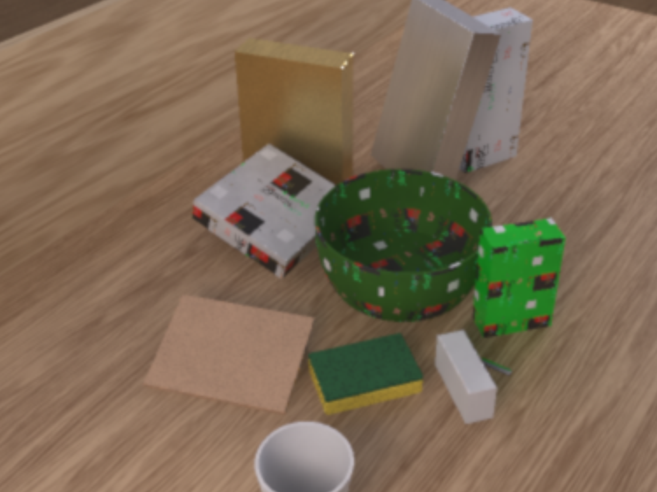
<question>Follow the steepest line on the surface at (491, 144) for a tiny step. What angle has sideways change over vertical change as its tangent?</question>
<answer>0°</answer>
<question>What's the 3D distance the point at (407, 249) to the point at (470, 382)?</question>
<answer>27.5 cm</answer>
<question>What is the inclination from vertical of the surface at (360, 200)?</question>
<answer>8°</answer>
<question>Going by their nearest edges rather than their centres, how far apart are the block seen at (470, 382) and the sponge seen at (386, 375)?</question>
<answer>2.7 cm</answer>
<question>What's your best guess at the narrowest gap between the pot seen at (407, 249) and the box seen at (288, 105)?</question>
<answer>8.8 cm</answer>
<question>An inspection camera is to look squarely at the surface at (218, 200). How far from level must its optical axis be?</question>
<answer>75°</answer>
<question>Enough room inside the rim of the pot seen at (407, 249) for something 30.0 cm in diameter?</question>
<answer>No</answer>
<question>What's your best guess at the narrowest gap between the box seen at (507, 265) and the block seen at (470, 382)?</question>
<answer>4.4 cm</answer>
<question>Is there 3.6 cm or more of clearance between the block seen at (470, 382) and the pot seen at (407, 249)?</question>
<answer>Yes</answer>
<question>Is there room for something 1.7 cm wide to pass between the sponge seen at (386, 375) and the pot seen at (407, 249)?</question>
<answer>Yes</answer>
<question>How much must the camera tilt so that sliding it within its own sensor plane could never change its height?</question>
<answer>52°</answer>
